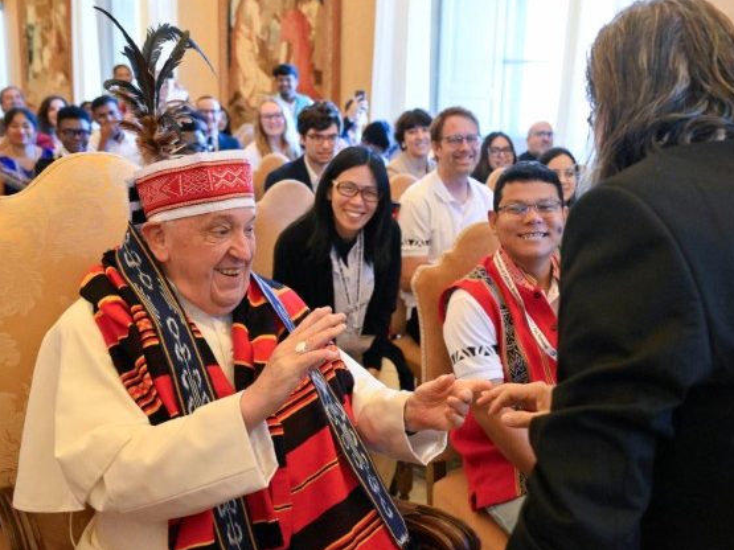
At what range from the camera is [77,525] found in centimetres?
177

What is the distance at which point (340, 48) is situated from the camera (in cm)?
870

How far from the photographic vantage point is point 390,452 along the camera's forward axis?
5.94ft

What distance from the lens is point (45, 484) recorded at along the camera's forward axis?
63.0 inches

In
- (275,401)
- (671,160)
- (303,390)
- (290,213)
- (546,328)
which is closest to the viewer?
(671,160)

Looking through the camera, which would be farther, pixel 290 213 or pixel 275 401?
pixel 290 213

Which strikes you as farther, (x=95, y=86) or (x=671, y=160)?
(x=95, y=86)

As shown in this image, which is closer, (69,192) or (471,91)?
(69,192)

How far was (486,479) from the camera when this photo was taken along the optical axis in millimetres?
2034

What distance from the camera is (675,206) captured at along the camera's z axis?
0.89m

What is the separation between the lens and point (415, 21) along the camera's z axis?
7.70m

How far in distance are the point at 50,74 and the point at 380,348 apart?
46.3 ft

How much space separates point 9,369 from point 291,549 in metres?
0.78

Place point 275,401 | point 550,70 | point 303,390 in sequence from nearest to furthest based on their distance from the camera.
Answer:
point 275,401, point 303,390, point 550,70

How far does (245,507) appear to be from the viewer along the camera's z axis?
5.17ft

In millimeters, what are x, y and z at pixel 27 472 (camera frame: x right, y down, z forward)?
(-723, 421, 1603)

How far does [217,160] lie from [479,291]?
0.86 metres

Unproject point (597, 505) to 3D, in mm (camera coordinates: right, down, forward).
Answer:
(278, 279, 888)

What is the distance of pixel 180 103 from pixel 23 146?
4540 millimetres

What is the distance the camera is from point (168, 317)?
5.27 feet

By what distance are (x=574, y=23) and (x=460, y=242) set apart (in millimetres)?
4025

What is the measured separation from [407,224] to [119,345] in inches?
95.7

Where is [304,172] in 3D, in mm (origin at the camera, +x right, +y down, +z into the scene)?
(-375, -621, 4509)
